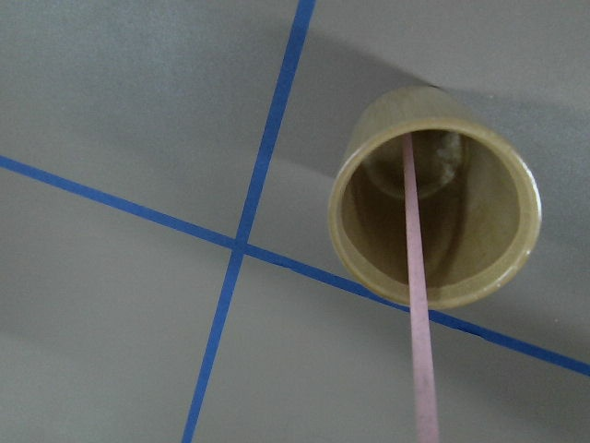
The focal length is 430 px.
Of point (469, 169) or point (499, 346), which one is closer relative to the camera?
point (469, 169)

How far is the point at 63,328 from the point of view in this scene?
399mm

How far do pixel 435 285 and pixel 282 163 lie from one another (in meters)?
0.15

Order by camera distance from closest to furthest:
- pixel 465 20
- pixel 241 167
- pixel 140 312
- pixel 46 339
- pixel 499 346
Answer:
pixel 465 20 < pixel 241 167 < pixel 499 346 < pixel 140 312 < pixel 46 339

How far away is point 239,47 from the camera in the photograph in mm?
275

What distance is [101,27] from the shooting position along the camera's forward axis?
0.28m

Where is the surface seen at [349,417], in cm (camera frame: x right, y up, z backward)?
(4.8, -17.8, -38.5)

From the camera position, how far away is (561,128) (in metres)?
0.26

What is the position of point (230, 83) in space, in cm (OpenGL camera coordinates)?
(-4.4, 9.1, -28.5)

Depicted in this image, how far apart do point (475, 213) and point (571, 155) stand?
3.97 inches

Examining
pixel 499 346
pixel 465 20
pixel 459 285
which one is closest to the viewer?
pixel 459 285

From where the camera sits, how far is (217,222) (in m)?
0.33

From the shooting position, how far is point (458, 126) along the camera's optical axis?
15.1cm

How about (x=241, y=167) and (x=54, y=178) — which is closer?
(x=241, y=167)

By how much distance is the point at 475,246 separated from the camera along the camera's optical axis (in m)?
0.20

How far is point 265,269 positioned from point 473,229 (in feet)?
0.57

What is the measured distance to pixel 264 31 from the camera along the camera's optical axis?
0.881 ft

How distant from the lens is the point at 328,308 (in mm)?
342

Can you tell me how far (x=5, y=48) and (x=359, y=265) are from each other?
298 millimetres

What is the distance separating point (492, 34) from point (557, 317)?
0.21 metres

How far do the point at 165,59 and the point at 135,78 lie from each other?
0.03 metres

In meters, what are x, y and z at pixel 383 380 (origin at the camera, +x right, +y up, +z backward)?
(0.074, -0.136, -0.362)

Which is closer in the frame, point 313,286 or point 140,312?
point 313,286
